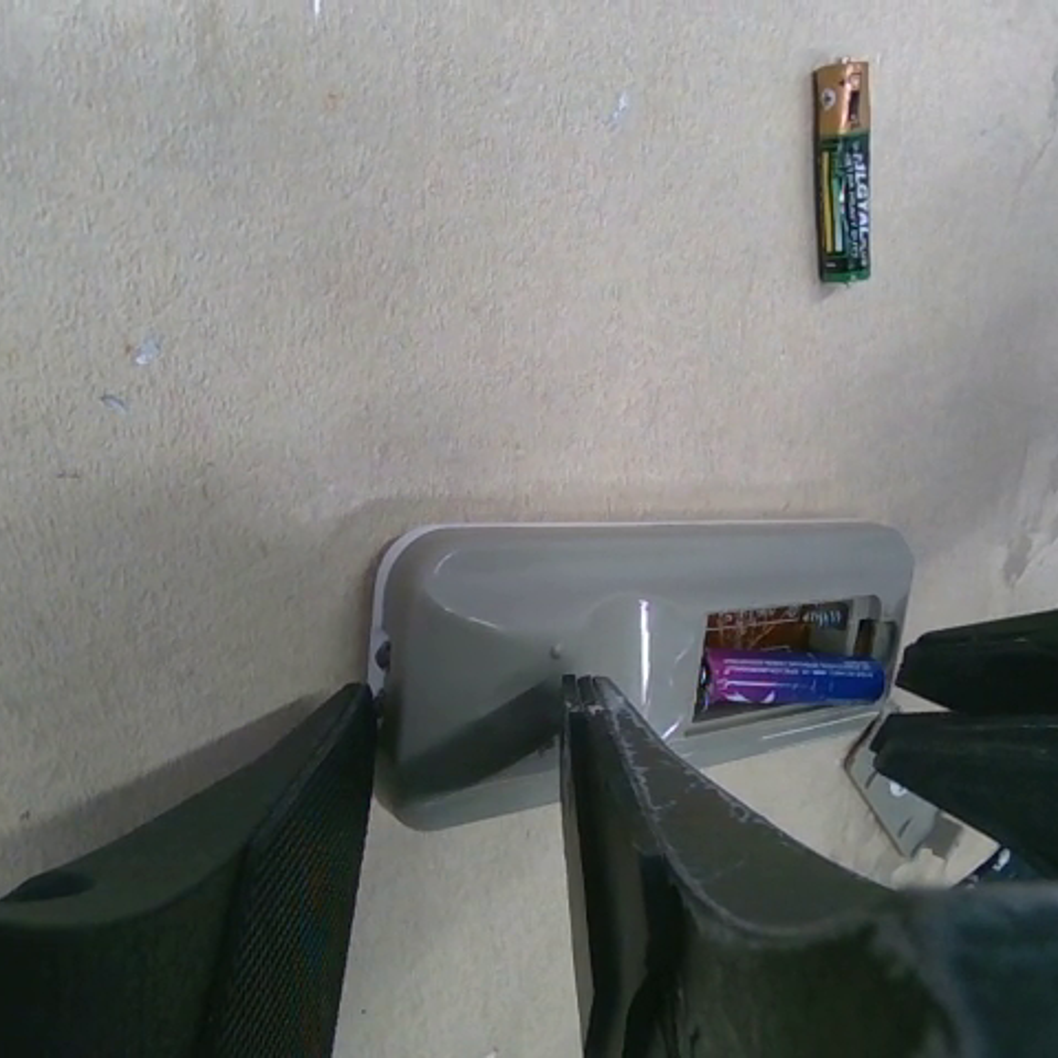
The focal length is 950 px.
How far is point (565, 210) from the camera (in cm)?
16.1
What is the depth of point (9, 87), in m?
0.111
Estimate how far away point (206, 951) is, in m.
0.068
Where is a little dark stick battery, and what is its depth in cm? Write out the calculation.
Pixel: (843, 87)
Edge pixels: (841, 60), (841, 283)
Size in the image = 283 - 60 = 223 px
True size ~ 4.3 cm
Distance from the camera = focal length * true size / size in the image = 950 * 4.3 / 223 = 18.3 cm
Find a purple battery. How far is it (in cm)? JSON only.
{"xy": [752, 677], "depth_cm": 17.9}
